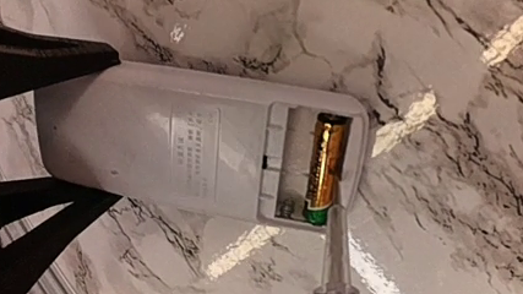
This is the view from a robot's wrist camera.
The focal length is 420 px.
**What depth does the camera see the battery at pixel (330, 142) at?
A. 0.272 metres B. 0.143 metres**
B

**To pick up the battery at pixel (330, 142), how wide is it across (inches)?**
0.4 inches.

